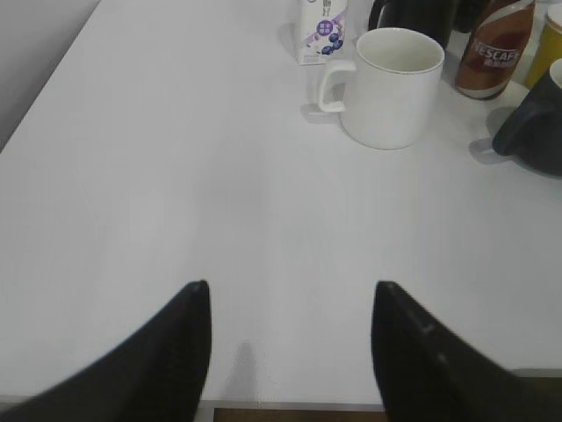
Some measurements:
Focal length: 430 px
Q1. If the white cup were knocked straight sideways toward the closer of the photo's left and right edges, which edge would it head for, right or left?
A1. right

Q2. In a mirror-image copy of the picture, is the white cup farther right than the bottle near (498, 41)?
A2. yes

